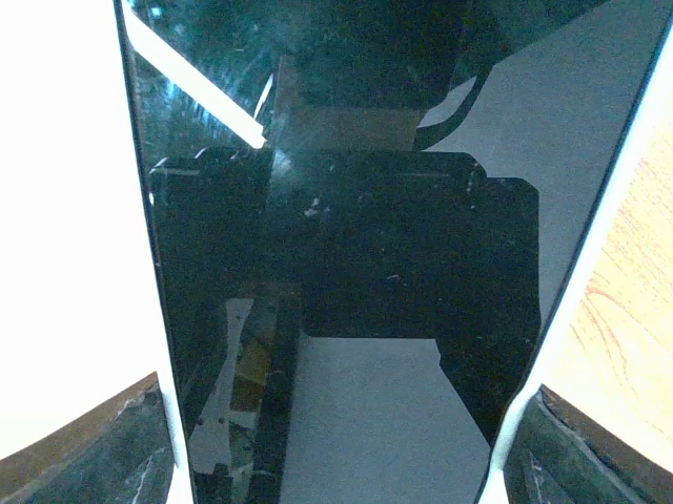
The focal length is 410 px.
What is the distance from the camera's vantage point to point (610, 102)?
0.06 m

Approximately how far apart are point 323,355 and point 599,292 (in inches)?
8.34

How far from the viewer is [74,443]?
62 mm

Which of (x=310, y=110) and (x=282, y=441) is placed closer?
(x=310, y=110)

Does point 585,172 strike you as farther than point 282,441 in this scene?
No

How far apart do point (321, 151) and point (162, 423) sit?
6.4cm

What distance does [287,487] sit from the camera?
0.318 feet

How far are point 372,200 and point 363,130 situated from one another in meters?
0.01

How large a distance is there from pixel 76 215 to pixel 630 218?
30.3 centimetres

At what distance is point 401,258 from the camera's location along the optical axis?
0.07 meters

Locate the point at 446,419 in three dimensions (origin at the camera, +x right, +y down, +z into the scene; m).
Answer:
(0.024, 0.037, 0.089)

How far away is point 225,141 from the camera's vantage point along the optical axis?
0.06m

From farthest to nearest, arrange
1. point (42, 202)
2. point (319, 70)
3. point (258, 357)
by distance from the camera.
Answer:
point (42, 202)
point (258, 357)
point (319, 70)

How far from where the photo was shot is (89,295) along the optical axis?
219 millimetres

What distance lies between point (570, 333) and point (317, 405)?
19.9 centimetres

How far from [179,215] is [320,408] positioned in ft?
0.16

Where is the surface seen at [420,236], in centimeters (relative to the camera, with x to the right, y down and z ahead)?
(1.5, -0.2, 7.3)

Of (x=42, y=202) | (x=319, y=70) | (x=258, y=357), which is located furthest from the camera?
(x=42, y=202)

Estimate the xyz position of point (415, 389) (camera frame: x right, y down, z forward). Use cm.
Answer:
(1.7, 2.9, 8.6)

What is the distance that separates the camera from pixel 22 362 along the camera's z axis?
0.721 feet

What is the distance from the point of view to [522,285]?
76 mm

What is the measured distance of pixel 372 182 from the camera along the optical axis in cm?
6.9
